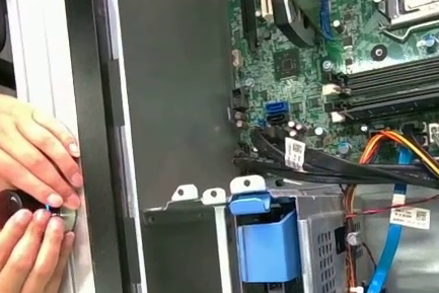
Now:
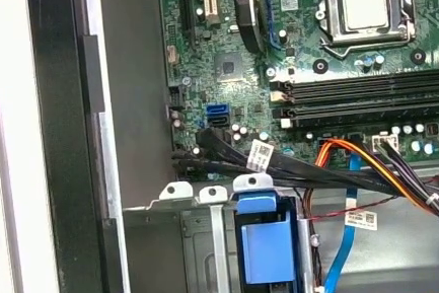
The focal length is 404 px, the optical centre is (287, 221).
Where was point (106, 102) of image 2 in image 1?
[126, 117]
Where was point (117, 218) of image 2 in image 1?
[134, 217]
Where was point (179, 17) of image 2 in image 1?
[242, 22]
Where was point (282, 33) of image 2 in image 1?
[336, 23]
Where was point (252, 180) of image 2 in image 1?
[247, 183]
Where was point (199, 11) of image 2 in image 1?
[257, 13]
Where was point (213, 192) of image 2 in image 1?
[214, 194]
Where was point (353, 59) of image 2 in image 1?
[415, 40]
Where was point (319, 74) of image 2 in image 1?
[378, 61]
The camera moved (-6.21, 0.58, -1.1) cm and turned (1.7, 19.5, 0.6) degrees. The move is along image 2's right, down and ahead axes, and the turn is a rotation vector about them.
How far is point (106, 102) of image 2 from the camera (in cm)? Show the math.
Same point in image 1: (126, 117)
Lens distortion: small
Without the rotation = (126, 117) rotated by (-1.7, -19.5, -0.6) degrees = (-66, 110)
Parallax in x = -66 − 106 = -172 px
Pixels from centre = -66 − 287 = -353 px
Depth = (focal length × move right − pixels from centre × move ahead) ÷ parallax = (404 × (-6.21) − (-353) × (-1.1)) ÷ (-172) = (-2508.84 − 388.3) ÷ (-172) = -2897.14 ÷ (-172) = 16.8 cm
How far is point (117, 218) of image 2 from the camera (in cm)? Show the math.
Same point in image 1: (134, 217)
Lens distortion: small
Without the rotation = (134, 217) rotated by (-1.7, -19.5, -0.6) degrees = (-55, 232)
Parallax in x = -55 − 117 = -172 px
Pixels from centre = -55 − 287 = -342 px
Depth = (focal length × move right − pixels from centre × move ahead) ÷ parallax = (404 × (-6.21) − (-342) × (-1.1)) ÷ (-172) = (-2508.84 − 376.2) ÷ (-172) = -2885.04 ÷ (-172) = 16.8 cm
